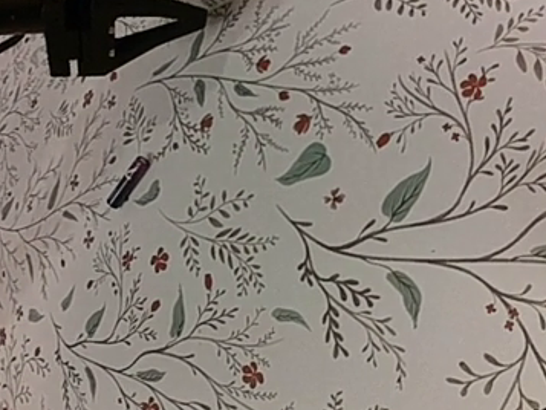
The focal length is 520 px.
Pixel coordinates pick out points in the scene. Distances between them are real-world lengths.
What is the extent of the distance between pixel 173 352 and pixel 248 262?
3.09 inches

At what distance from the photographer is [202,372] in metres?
0.289

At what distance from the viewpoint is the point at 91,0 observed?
276 millimetres

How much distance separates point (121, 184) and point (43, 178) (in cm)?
15.2

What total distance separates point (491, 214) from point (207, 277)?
0.165 m

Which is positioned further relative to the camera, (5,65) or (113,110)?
(5,65)

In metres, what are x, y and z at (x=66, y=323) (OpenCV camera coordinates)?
(-0.165, 0.095, 0.390)

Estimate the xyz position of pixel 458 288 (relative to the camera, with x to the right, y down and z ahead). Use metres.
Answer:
(0.078, 0.036, 0.210)

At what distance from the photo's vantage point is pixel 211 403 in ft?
0.916

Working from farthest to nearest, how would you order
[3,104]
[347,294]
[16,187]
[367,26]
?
[3,104]
[16,187]
[367,26]
[347,294]

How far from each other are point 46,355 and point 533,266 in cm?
37.7

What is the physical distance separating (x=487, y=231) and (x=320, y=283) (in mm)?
85

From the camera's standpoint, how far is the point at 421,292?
219 millimetres

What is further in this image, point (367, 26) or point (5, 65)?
point (5, 65)

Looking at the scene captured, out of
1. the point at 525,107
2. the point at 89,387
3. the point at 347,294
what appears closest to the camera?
the point at 525,107

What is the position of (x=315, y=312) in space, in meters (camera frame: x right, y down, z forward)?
(0.021, 0.053, 0.251)

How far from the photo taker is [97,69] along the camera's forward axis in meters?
0.312

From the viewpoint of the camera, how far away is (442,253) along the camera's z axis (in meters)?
0.217

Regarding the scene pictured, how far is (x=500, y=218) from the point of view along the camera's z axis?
204mm

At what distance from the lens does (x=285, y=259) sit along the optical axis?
269 mm

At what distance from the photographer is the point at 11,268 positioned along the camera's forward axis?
1.562 feet

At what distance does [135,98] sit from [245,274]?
18.9cm

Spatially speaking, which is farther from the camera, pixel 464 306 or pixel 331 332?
pixel 331 332
